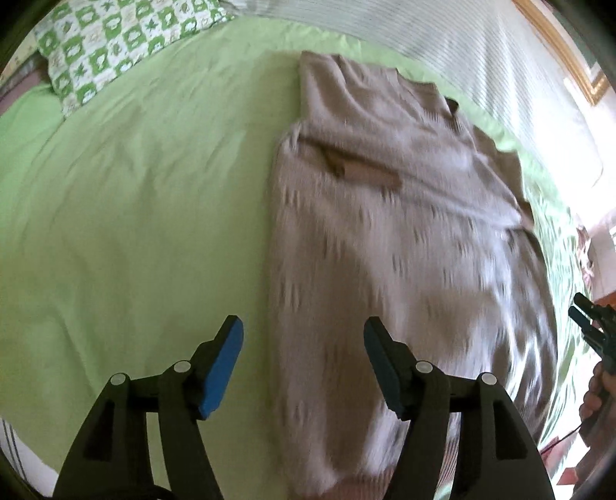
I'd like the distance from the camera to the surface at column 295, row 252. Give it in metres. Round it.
I'd say 0.19 metres.
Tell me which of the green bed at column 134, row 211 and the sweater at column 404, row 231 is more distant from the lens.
the sweater
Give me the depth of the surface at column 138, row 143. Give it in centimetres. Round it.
The camera is 19 centimetres from the surface at column 138, row 143.
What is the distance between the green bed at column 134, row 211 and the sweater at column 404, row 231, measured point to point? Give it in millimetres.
About 259 millimetres, straight-line.
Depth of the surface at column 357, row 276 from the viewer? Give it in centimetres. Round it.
Estimated at 18 centimetres.
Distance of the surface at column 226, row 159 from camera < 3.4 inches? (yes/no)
no
